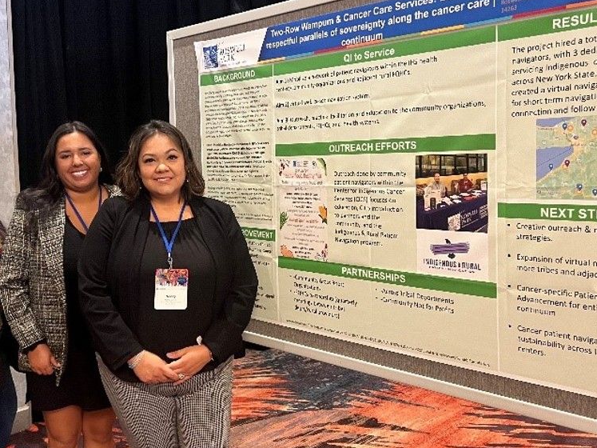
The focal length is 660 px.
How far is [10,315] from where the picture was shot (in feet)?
6.08

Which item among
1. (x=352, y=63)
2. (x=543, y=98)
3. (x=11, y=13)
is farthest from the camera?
(x=11, y=13)

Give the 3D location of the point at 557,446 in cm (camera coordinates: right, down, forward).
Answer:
(107, 92, 284)

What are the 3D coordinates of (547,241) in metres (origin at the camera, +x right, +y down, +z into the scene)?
(0.48, 0.03, 1.32)

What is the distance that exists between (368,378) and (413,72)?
2.56m

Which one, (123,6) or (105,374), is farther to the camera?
(123,6)

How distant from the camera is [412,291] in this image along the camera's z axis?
1549 millimetres

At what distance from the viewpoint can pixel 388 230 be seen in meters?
1.57

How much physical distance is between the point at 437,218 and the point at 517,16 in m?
0.45

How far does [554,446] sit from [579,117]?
78.7 inches

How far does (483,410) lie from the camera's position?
10.6 feet

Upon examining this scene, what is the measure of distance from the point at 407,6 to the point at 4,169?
2.14 m

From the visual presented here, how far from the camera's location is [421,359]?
1.57 m

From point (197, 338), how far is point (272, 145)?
560 mm

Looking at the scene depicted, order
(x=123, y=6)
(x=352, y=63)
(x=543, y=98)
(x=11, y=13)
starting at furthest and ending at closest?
1. (x=123, y=6)
2. (x=11, y=13)
3. (x=352, y=63)
4. (x=543, y=98)

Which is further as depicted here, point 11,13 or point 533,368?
point 11,13

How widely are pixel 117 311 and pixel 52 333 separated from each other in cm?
31

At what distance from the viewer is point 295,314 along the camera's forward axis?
1.83 m

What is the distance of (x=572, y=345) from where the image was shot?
4.35 ft

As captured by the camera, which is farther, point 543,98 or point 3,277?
point 3,277

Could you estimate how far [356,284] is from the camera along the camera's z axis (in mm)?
1664

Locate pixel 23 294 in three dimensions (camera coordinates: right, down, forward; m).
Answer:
(-0.80, 0.20, 1.86)

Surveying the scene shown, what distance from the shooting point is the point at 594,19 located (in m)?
1.22
